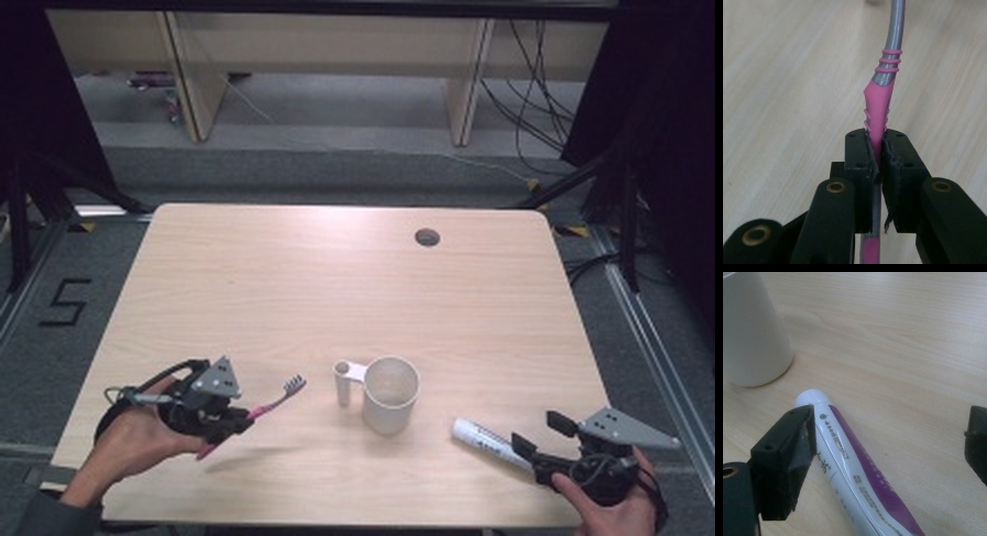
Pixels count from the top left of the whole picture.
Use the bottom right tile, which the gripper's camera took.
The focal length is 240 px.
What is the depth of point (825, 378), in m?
0.229
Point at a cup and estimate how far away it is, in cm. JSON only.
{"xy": [726, 324], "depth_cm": 17.9}
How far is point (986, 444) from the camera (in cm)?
8.5
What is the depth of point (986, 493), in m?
0.145
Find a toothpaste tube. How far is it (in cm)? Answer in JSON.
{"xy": [856, 464], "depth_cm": 13.6}
